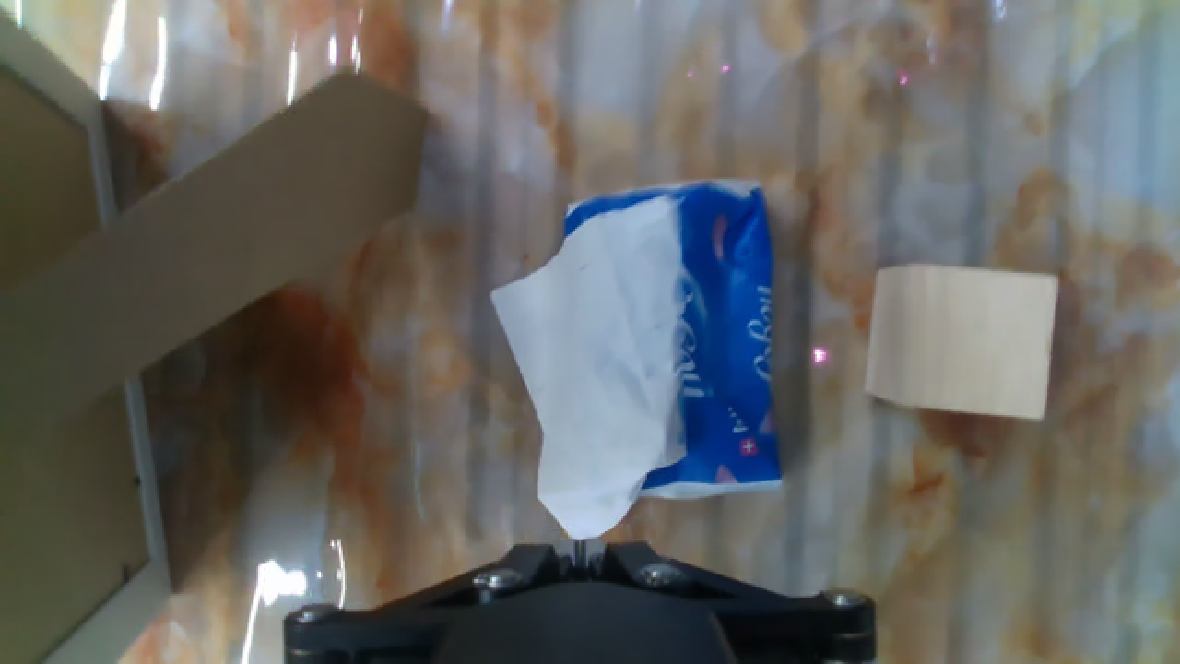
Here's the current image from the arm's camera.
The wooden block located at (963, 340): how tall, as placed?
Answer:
around 5.9 cm
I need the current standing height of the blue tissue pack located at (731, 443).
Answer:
around 5.6 cm
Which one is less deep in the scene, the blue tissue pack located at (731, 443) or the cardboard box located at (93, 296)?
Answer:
the cardboard box
